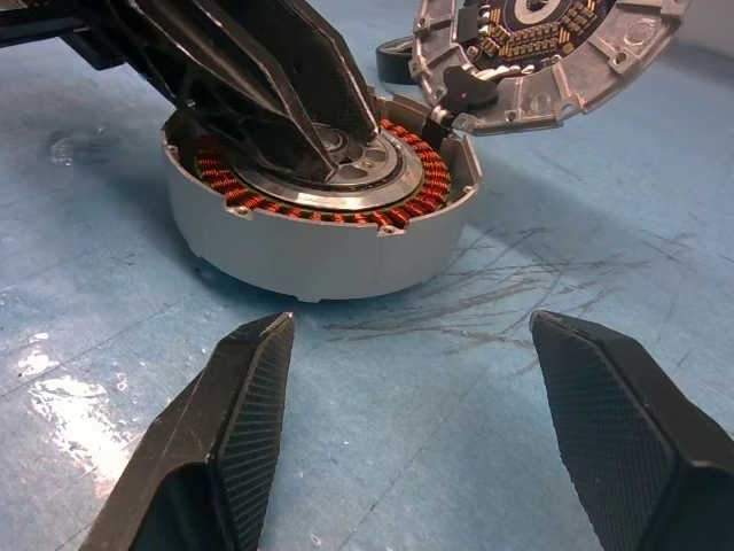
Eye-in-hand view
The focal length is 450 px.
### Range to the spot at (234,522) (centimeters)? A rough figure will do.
7 centimeters

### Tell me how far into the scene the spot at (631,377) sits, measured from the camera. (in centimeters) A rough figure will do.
7 centimeters

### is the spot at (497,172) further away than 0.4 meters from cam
No

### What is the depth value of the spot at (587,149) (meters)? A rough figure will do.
0.25 meters

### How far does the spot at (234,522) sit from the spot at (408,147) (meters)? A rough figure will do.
0.12 meters

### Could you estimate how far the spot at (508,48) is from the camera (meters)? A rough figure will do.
0.15 meters

